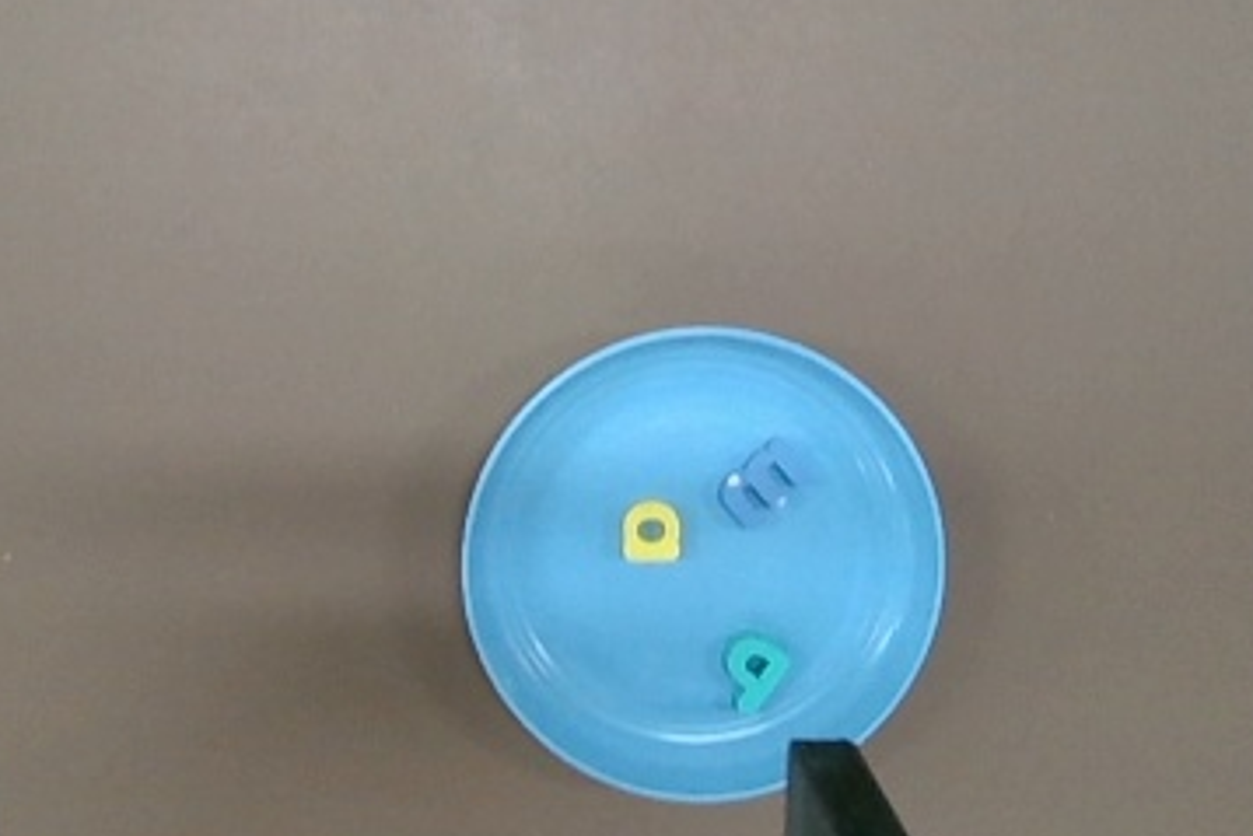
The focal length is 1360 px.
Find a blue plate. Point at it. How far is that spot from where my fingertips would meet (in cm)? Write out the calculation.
Where the fingertips would meet: pixel (391, 772), depth ≈ 16.4 cm
Blue plate: pixel (701, 522), depth ≈ 57.2 cm
Ahead = object depth − fingertip depth = 57.2 − 16.4 = 40.8 cm
Right of the fingertips ≈ 10.5 cm
Down from the fingertips ≈ 4.9 cm
Straight-line distance = √(ahead² + right² + down²) = √(40.8² + 10.5² + 4.9²) = 42.4 cm
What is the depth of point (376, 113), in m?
0.575
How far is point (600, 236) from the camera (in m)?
0.576
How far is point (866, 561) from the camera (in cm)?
56.9
